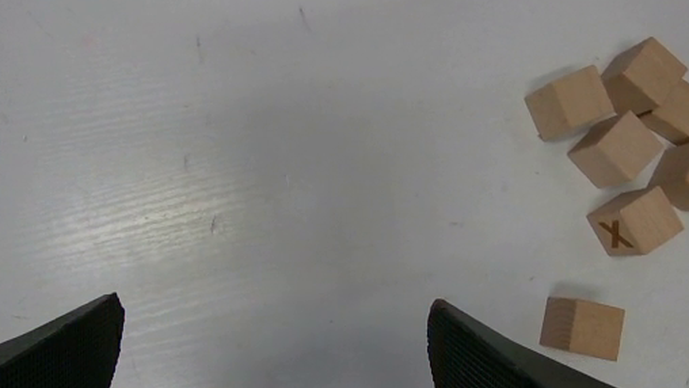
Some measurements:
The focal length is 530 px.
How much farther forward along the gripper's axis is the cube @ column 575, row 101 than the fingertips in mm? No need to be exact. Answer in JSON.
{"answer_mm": 172}
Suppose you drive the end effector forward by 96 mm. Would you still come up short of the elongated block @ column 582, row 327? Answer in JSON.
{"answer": false}
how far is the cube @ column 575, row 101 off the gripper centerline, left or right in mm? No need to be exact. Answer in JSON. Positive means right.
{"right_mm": 163}
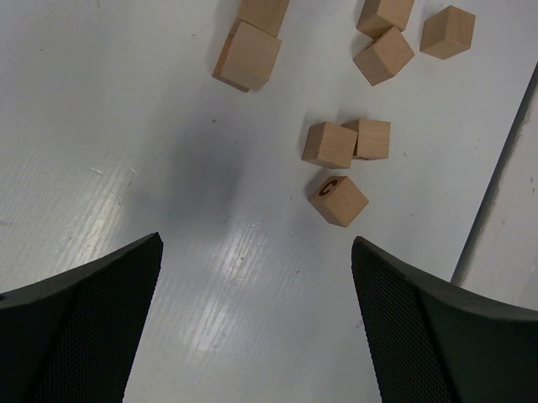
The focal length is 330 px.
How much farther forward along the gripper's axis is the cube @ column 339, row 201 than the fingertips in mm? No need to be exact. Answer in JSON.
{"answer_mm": 84}
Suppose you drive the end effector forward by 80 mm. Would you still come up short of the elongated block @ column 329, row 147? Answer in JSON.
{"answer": true}
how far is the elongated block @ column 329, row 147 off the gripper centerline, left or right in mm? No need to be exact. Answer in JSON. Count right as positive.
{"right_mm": 52}
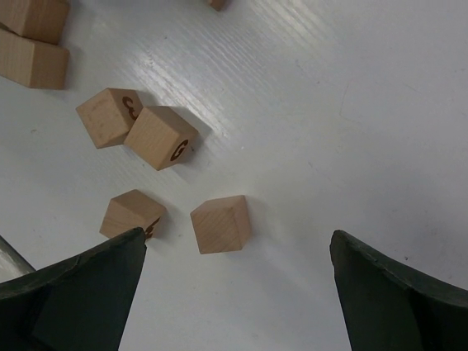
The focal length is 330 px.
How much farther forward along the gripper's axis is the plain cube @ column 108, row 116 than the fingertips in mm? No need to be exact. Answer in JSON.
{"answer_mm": 89}
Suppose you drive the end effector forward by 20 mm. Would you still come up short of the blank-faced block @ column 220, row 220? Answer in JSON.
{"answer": true}
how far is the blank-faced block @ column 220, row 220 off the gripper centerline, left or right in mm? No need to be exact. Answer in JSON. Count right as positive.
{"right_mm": -13}
